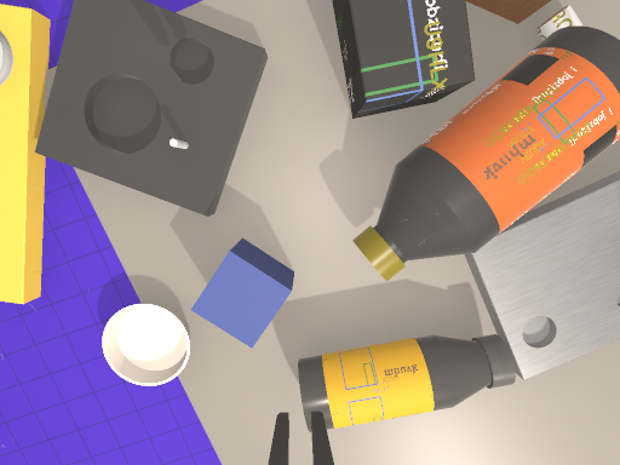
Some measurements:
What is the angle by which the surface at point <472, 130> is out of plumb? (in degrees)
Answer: 41 deg
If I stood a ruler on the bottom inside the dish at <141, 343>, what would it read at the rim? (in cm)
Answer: 1.1 cm
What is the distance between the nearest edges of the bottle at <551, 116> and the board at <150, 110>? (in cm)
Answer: 8.4 cm
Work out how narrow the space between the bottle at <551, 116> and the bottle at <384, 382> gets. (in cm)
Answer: 4.6 cm
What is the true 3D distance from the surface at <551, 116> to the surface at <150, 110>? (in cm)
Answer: 21.0 cm
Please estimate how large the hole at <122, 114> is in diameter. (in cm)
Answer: 4.4 cm
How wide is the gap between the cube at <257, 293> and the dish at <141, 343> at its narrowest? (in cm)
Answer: 2.3 cm
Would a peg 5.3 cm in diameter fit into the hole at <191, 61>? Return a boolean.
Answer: false
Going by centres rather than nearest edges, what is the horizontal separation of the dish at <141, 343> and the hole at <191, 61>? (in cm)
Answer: 17.3 cm
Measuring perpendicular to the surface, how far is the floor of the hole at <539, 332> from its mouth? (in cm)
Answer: 0.7 cm
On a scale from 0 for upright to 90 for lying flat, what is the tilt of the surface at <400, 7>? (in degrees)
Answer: 90 deg
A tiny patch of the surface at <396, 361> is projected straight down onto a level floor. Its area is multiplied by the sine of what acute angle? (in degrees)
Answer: 34 deg
